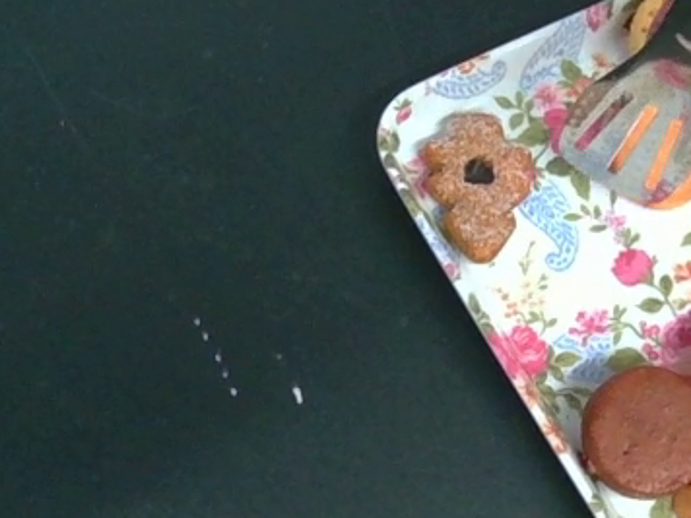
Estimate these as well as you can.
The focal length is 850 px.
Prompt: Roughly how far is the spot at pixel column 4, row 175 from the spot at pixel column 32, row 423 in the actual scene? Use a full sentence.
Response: The vector from the spot at pixel column 4, row 175 to the spot at pixel column 32, row 423 has a length of 3.4 inches.

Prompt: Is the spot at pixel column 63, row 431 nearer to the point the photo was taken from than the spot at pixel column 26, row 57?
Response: Yep

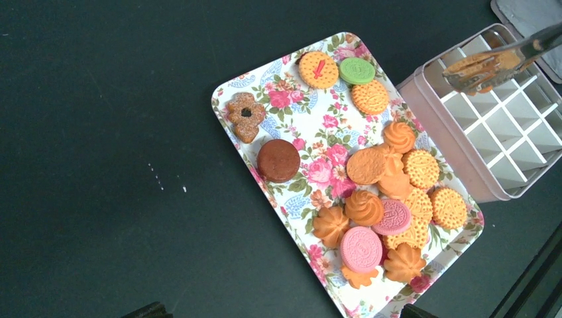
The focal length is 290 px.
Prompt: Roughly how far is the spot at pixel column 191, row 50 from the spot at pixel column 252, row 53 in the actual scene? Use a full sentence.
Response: The vector from the spot at pixel column 191, row 50 to the spot at pixel column 252, row 53 has a length of 2.7 inches.

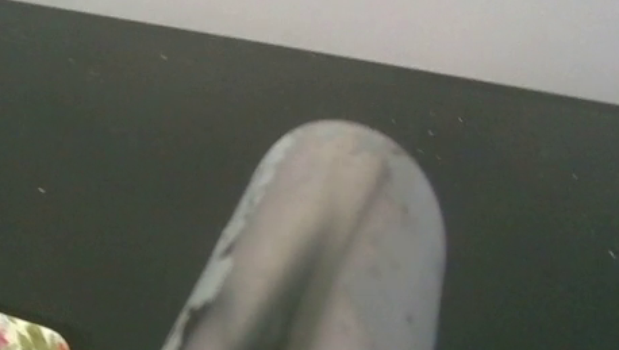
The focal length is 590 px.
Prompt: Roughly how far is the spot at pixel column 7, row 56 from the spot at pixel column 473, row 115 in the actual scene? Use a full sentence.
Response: The vector from the spot at pixel column 7, row 56 to the spot at pixel column 473, row 115 has a length of 17.0 inches.

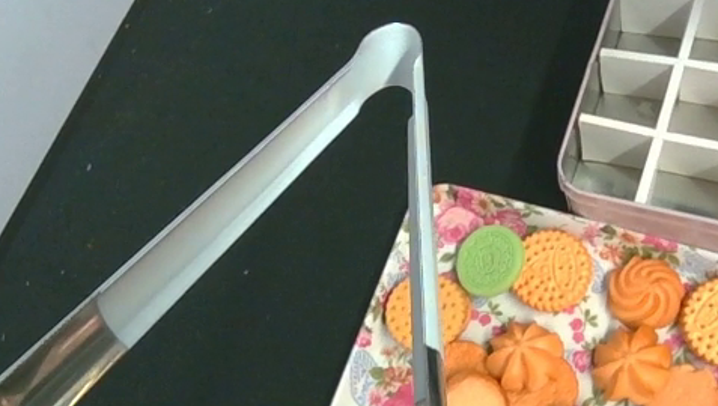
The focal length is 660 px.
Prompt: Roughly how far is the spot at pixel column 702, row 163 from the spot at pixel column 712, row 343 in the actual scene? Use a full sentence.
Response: The vector from the spot at pixel column 702, row 163 to the spot at pixel column 712, row 343 has a length of 3.8 inches.

